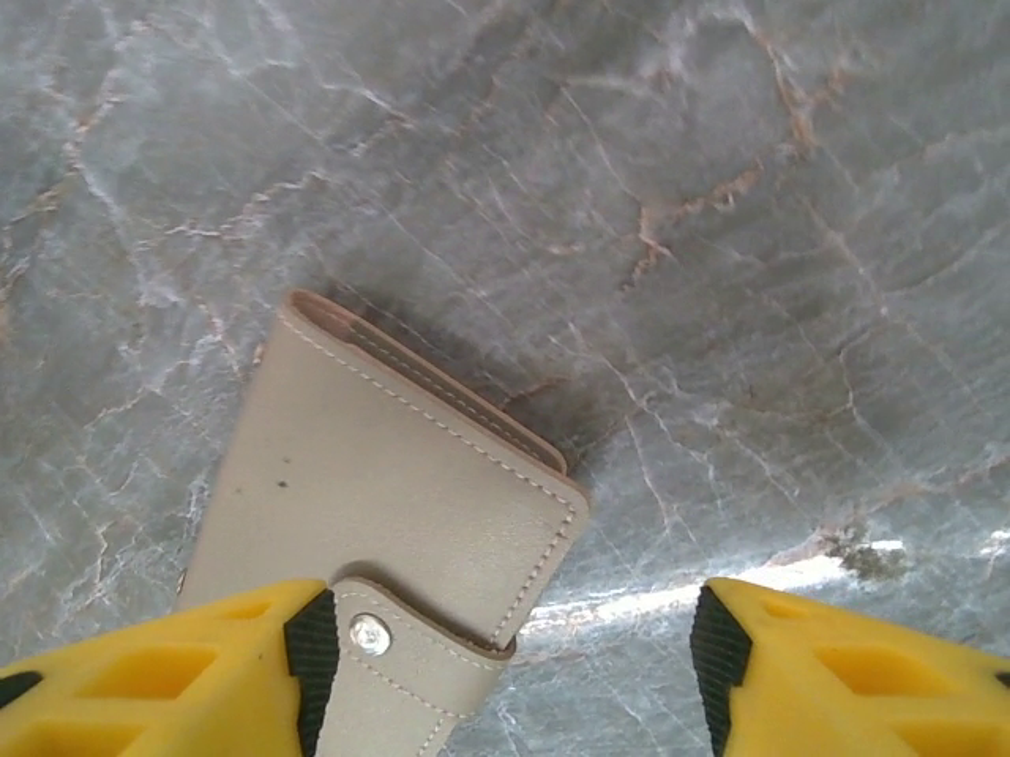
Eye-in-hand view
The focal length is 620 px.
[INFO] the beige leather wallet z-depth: 0.125 m
